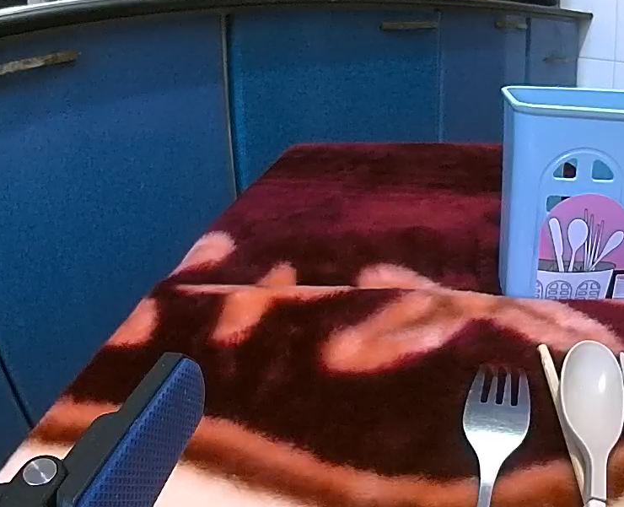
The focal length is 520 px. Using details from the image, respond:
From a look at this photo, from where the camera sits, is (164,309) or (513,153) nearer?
(513,153)

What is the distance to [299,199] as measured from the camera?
42.8cm

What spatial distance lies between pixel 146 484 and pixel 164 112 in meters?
0.582

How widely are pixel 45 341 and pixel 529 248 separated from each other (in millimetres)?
563

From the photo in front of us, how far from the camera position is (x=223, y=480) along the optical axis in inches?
6.83

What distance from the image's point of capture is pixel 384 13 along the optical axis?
80.1 centimetres

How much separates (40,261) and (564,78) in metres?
1.426

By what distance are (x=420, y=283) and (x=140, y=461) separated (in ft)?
0.830

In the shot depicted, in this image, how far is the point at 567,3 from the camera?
1362 millimetres

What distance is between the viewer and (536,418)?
180 millimetres

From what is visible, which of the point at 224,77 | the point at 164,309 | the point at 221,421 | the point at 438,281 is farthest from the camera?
the point at 224,77

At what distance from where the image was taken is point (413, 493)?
0.525 ft

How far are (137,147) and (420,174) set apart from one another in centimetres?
34.4

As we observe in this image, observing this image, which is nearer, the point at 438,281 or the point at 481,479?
the point at 481,479

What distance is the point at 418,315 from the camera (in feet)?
0.837

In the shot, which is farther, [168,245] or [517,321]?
[168,245]

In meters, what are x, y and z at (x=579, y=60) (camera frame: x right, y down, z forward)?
(0.827, -0.609, 1.402)

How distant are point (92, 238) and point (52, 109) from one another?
158mm

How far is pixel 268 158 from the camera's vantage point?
73.8 cm

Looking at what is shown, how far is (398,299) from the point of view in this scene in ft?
0.881

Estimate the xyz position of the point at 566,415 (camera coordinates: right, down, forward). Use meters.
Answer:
(0.086, 0.059, 0.162)

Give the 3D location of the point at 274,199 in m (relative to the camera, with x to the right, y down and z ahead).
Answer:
(-0.032, -0.044, 0.432)

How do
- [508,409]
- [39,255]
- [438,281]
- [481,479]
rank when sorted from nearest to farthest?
1. [481,479]
2. [508,409]
3. [438,281]
4. [39,255]
